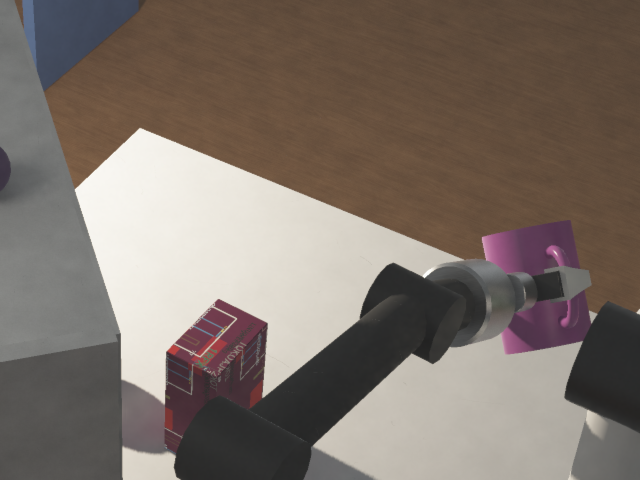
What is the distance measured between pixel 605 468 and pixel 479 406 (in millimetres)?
725

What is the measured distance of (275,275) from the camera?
1.923 meters

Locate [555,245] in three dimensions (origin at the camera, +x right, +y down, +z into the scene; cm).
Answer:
(21.6, 0.5, 140.3)

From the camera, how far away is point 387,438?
5.704ft

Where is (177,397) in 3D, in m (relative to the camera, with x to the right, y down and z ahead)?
(-0.152, 0.168, 1.633)

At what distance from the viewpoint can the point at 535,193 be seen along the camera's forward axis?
352.2 cm

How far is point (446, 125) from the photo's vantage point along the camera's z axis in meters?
3.686

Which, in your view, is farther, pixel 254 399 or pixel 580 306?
pixel 254 399

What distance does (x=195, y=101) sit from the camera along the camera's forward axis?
367.8 centimetres

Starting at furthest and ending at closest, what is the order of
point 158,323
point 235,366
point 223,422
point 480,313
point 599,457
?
point 158,323
point 235,366
point 480,313
point 599,457
point 223,422

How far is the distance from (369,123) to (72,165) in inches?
28.20

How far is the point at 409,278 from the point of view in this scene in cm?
117.7

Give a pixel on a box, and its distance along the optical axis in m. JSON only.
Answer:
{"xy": [213, 366], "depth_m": 1.587}

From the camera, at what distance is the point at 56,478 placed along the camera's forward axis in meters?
1.026

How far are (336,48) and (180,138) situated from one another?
1.791 ft

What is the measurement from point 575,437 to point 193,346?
1.538ft

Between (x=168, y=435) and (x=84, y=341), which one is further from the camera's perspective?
(x=168, y=435)

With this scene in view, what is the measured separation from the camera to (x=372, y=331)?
1.093 m
